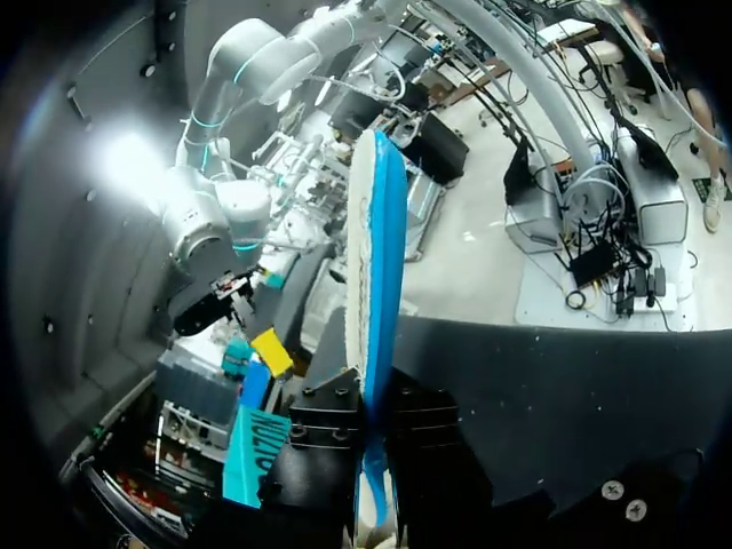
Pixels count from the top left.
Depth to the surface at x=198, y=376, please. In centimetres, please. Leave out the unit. 127
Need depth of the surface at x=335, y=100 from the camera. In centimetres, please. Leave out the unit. 557
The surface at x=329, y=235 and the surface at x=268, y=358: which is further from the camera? surface at x=329, y=235
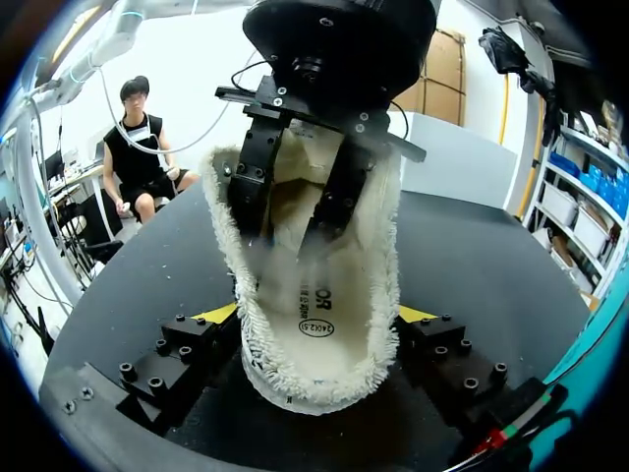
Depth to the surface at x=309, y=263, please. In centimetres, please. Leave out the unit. 13
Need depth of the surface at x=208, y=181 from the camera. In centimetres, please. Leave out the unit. 10
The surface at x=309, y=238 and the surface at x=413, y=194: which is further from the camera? surface at x=413, y=194
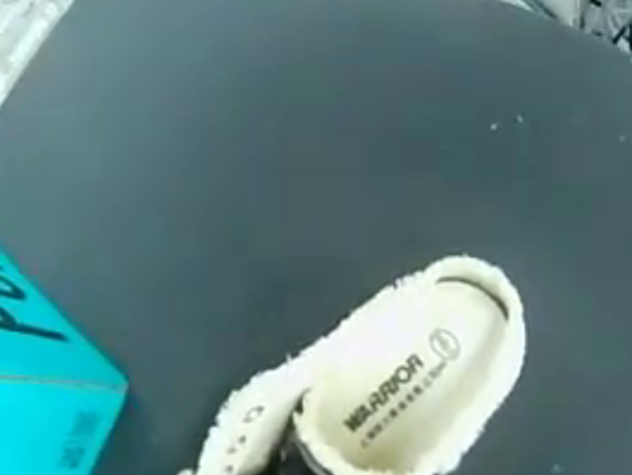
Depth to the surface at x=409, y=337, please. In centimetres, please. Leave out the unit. 24
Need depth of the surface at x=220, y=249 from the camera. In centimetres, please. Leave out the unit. 33
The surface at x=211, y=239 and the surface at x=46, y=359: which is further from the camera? surface at x=211, y=239
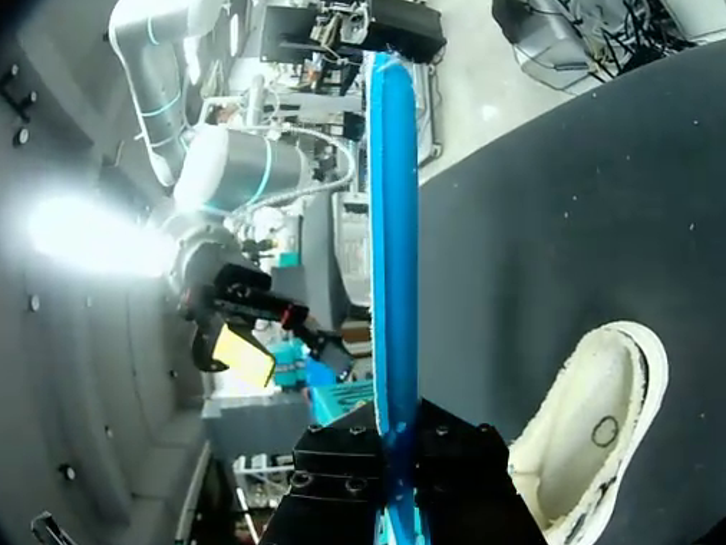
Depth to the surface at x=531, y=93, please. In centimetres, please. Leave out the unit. 101
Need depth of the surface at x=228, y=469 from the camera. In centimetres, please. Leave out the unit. 443
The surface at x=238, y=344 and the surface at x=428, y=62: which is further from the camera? surface at x=428, y=62
